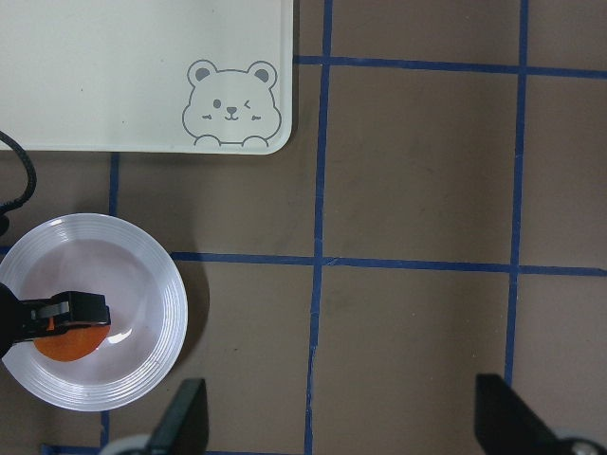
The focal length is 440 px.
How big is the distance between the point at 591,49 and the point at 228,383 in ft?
1.954

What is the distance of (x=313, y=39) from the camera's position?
52.3 centimetres

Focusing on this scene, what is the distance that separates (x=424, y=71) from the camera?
0.526m

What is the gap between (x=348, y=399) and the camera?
1.752 feet

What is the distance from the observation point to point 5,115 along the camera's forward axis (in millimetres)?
514

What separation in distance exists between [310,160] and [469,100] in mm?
204

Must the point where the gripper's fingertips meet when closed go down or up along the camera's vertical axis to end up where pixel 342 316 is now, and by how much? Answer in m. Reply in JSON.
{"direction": "down", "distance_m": 0.049}

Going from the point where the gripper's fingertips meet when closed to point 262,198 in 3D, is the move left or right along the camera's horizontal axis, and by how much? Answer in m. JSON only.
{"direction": "left", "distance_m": 0.063}

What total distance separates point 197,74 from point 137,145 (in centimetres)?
10.9

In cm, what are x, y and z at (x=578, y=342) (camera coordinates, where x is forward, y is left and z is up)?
(53.8, -33.4, -14.1)

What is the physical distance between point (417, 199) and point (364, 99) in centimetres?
13.6

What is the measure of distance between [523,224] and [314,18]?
0.351 metres

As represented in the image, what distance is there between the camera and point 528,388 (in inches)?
21.19

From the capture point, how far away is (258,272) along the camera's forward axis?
1.733 ft

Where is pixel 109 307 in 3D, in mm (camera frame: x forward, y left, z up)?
(519, 231, -94)

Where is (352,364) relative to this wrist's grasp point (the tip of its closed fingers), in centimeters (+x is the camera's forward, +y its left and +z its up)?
(37.3, -4.5, -10.8)

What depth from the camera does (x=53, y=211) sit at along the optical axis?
52.2 cm

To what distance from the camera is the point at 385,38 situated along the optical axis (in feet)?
1.720

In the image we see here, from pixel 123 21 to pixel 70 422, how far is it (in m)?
0.481

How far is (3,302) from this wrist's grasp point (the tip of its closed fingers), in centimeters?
30.9

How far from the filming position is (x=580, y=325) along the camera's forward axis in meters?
0.538

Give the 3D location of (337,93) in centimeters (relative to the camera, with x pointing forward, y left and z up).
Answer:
(52.5, -3.8, 16.0)
